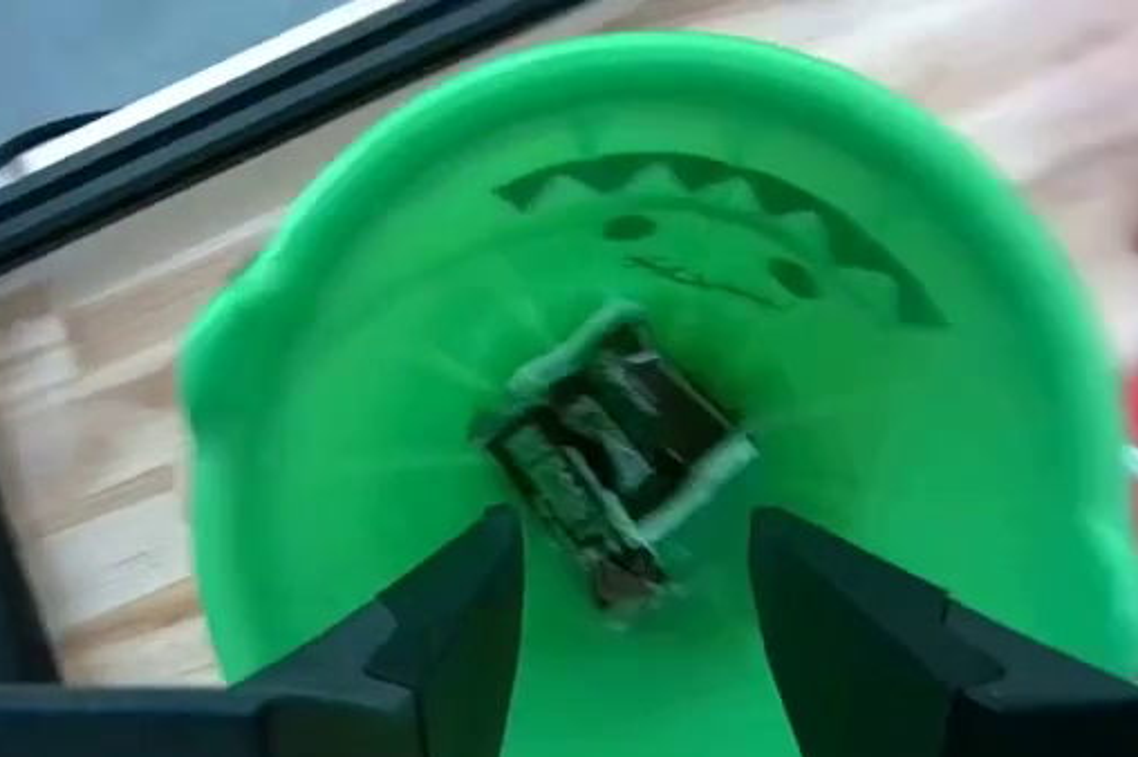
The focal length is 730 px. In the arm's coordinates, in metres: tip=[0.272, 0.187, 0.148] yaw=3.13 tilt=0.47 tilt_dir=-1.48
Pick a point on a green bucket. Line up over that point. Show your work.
Green bucket: pixel (688, 175)
Going straight down, the gripper lands at: (627, 514)
Offset right in the picture ≈ 0.014 m
Offset up in the picture ≈ 0.078 m
Picture right, in the arm's axes = (cos(yaw), sin(yaw)) = (cos(3.13), sin(3.13)) = (-1.000, 0.012)
Picture up, in the arm's axes = (-sin(yaw), cos(yaw)) = (-0.012, -1.000)
Move = offset right × picture right + offset up × picture up = 0.014 × (-1.000, 0.012) + 0.078 × (-0.012, -1.000) = (-0.015, -0.078) m
Goal = tip + move = (0.272, 0.187) + (-0.015, -0.078) = (0.257, 0.109) m
Length of the move = √((-0.015)² + (-0.078)²) = 0.079 m
Lined up before the move (within 0.02 m)? 0.079 ≥ 0.02, so no
